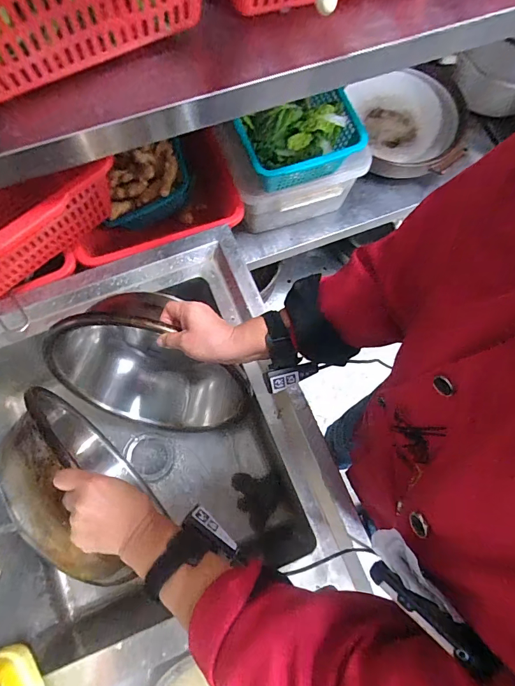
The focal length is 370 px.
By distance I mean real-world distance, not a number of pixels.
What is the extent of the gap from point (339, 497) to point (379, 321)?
31.1 centimetres

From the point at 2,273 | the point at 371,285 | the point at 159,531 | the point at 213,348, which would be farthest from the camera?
the point at 2,273

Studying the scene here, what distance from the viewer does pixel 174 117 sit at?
1.600ft

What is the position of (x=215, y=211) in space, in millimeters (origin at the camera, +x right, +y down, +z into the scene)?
(-108, -318, 952)

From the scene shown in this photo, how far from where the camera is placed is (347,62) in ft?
1.712

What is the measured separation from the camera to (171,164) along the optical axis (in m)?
0.797

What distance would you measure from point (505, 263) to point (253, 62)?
1.506 ft

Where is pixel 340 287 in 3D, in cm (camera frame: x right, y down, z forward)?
(8.9, -5.7, 42.0)

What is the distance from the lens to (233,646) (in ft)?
0.905

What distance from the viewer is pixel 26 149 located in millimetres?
432

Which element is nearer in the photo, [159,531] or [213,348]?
[159,531]

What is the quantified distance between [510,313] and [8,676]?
27.06 inches

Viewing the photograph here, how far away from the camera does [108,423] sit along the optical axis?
2.697 ft

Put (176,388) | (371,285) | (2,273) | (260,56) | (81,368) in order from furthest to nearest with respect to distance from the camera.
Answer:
(176,388)
(81,368)
(2,273)
(260,56)
(371,285)

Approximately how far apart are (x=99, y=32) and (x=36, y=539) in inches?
22.97

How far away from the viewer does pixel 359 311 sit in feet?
1.403

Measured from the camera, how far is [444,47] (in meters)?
0.564

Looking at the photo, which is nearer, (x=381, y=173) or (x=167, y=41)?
(x=167, y=41)

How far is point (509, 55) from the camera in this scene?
0.880m

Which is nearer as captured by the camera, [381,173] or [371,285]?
[371,285]

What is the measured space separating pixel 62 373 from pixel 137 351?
15.1 centimetres

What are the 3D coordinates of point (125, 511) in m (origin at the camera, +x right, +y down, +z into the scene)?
(-0.142, 0.181, 0.375)

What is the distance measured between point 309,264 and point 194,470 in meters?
0.886
